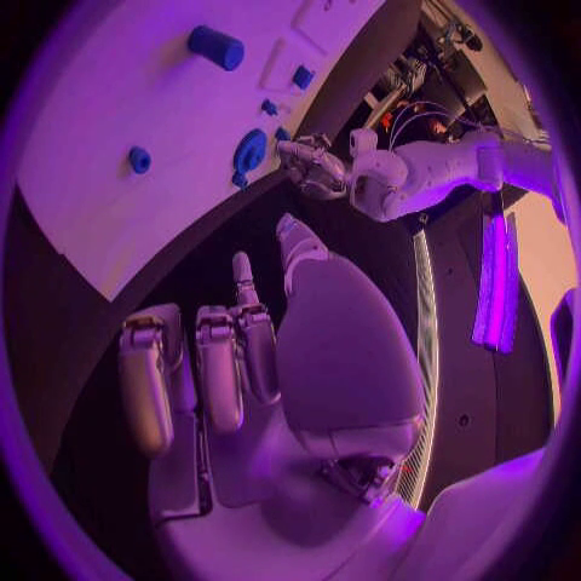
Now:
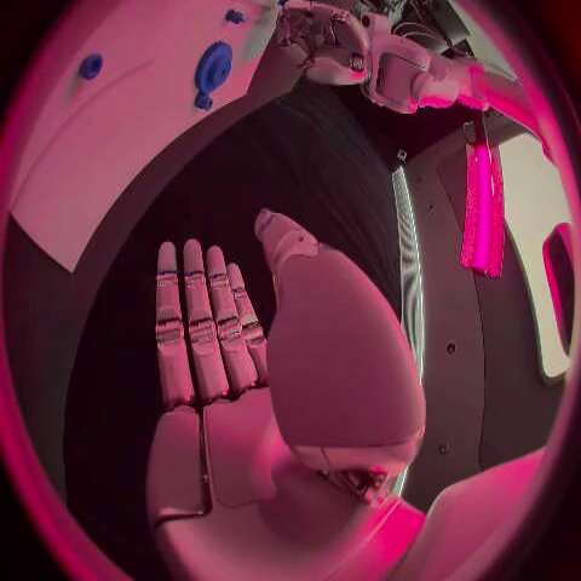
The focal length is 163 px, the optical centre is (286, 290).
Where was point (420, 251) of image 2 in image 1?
[438, 317]
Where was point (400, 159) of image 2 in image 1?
[421, 222]
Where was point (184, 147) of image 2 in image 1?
[220, 213]
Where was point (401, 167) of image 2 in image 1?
[422, 230]
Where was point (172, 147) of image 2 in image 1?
[209, 213]
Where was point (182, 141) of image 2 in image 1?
[218, 208]
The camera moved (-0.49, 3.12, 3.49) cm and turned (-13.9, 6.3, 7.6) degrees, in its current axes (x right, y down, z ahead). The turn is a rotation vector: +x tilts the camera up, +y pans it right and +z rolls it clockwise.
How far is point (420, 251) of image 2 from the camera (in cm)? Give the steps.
Same point in image 1: (438, 317)
Lens distortion: too large to triangulate
Depth by eye ~ 133.2 cm
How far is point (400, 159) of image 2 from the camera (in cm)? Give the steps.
Same point in image 1: (421, 222)
Lens distortion: too large to triangulate
Depth by eye ~ 177.0 cm
